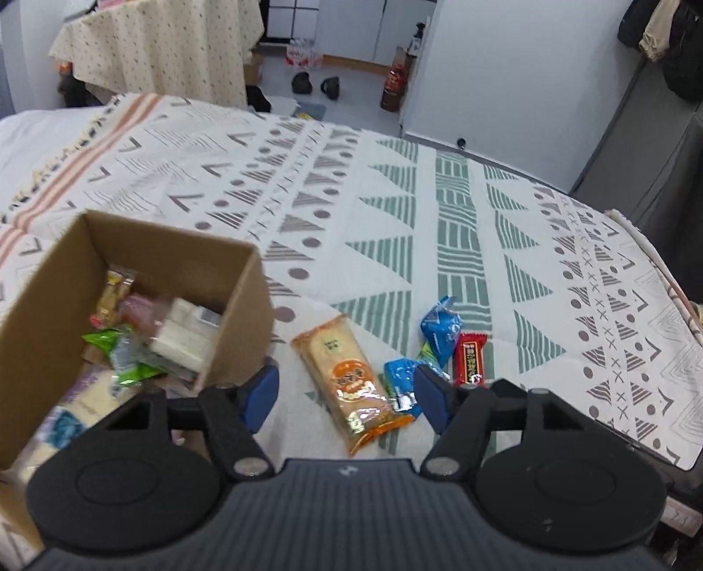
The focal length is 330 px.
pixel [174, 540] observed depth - 0.04 m
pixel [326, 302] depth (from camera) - 0.28 m
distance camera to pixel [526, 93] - 1.07 m
